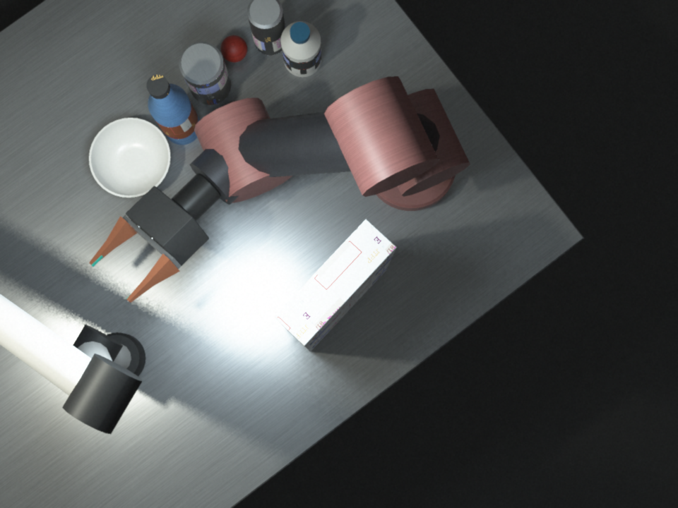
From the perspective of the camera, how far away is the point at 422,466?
221.7 cm

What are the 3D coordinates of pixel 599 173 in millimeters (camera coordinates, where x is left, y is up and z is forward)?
(-583, 179, 2297)

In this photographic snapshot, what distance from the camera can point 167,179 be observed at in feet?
5.33

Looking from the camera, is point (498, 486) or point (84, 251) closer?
point (84, 251)

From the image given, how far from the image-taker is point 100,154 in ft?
5.27

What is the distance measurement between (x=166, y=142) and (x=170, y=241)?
234 mm

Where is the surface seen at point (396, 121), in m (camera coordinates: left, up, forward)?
(-0.071, 0.163, 1.262)

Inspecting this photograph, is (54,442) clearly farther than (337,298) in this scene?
Yes

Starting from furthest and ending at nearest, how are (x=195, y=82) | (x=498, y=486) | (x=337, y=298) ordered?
(x=498, y=486) → (x=195, y=82) → (x=337, y=298)

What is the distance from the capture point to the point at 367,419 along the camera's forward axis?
2229mm

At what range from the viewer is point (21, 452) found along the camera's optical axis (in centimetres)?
157.3

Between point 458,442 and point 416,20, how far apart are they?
951 mm

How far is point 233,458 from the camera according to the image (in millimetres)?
1573

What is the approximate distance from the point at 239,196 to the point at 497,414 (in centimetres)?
99.1

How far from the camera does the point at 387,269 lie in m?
1.61

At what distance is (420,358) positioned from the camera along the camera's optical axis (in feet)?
5.22

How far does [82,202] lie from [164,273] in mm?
281
